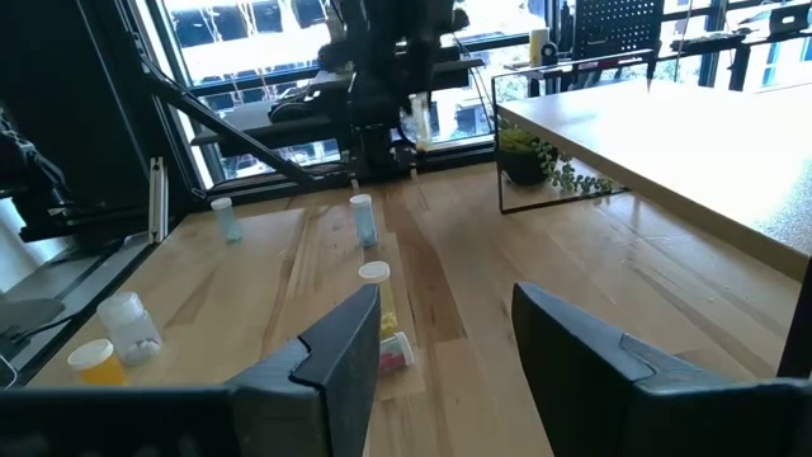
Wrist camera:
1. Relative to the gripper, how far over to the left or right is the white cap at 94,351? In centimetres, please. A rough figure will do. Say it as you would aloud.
Left: twenty-five centimetres.
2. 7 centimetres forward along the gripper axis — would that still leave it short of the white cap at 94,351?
Yes.
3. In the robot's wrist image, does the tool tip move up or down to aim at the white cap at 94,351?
Down.
